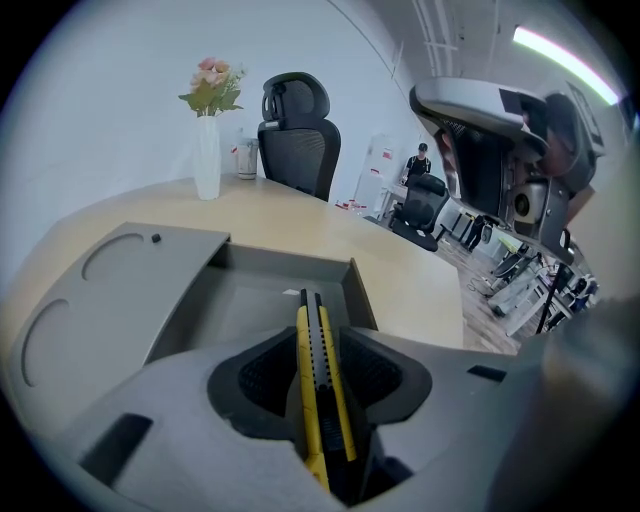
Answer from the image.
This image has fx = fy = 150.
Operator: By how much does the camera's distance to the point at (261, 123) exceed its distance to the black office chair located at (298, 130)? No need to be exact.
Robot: 0.13 metres
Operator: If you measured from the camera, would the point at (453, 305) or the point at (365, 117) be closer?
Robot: The point at (453, 305)
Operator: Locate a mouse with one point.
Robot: I'd need a view that shows the mouse, and this one doesn't.
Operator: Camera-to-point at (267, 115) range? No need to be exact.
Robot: 0.41 metres
